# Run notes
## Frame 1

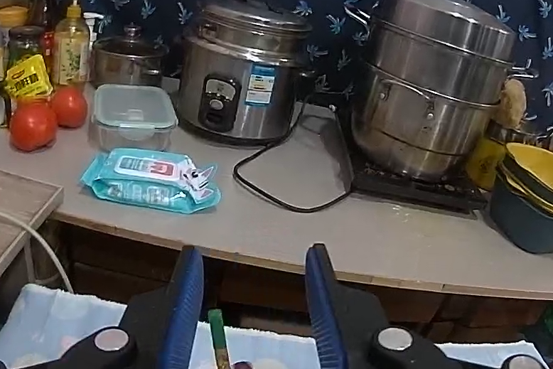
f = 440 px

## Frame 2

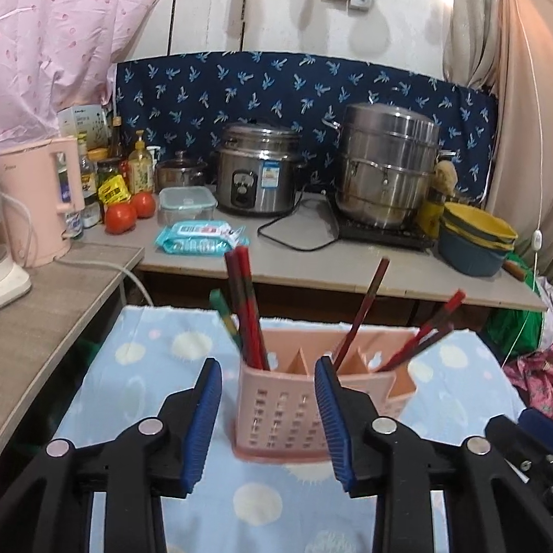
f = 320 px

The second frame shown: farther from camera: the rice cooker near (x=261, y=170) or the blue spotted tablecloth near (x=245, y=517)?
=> rice cooker
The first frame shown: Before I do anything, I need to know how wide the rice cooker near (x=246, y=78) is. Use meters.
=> 0.224
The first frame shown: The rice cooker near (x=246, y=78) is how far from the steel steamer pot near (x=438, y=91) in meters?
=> 0.339
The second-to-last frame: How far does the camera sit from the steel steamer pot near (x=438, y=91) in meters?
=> 0.694
